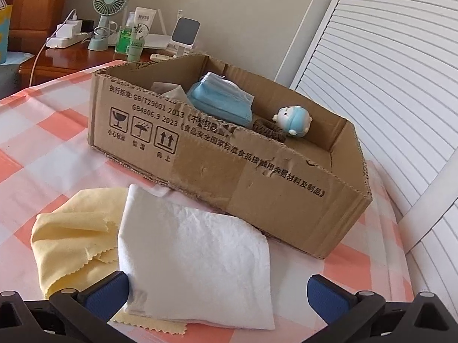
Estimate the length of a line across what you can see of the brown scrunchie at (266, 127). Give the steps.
Actual size: about 4.6 cm
Opposite edges: (253, 122), (286, 135)
Size in pixels = sqrt((286 - 253)^2 + (135 - 122)^2) = 35 px
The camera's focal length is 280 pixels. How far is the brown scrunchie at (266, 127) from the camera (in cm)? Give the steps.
Depth = focal length * actual size / size in pixels = 280 * 4.6 / 35 = 36.8 cm
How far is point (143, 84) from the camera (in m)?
0.281
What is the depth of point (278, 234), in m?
0.229
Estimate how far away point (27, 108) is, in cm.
26.4
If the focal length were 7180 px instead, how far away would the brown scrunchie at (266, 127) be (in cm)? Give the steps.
Depth = focal length * actual size / size in pixels = 7180 * 4.6 / 35 = 943.7 cm
